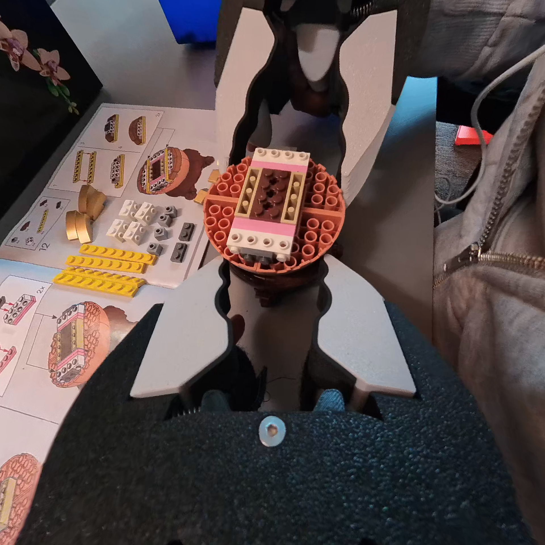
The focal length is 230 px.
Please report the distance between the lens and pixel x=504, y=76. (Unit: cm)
~15.5 cm.
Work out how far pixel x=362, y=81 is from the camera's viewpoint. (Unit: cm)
~11.7 cm.
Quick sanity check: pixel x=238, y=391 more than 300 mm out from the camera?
No.
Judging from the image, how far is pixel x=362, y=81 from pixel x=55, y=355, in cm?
~25.3 cm.
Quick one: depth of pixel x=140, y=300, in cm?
~16.6 cm.
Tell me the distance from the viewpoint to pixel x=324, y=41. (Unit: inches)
~5.3 in.
